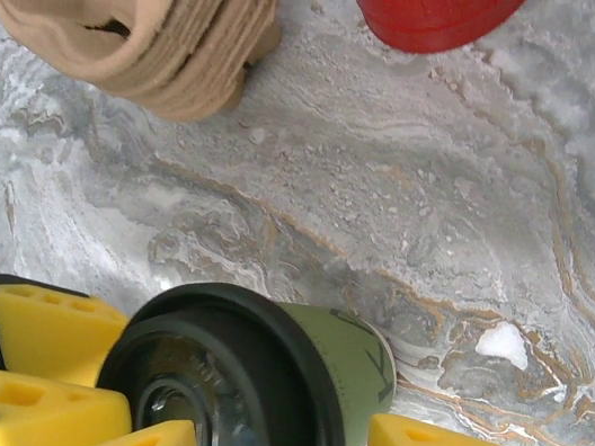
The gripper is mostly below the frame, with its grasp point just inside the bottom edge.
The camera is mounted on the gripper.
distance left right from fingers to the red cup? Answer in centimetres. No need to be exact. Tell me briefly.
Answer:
Just about 6 cm to the right.
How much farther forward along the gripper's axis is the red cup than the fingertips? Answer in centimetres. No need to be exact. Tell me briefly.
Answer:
The red cup: 17 cm.
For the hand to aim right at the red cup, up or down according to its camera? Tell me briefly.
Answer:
Direction: up.
